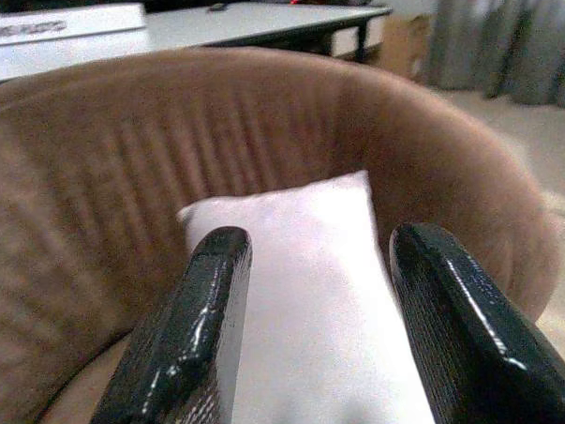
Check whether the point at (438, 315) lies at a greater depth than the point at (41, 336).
No
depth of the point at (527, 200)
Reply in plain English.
The point at (527, 200) sits about 50.8 centimeters away.
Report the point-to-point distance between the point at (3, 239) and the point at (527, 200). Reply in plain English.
Just about 64.5 centimeters.
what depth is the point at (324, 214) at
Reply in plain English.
Depth: 48.4 centimeters.
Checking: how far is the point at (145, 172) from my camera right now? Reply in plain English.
The depth is 55.4 centimeters.
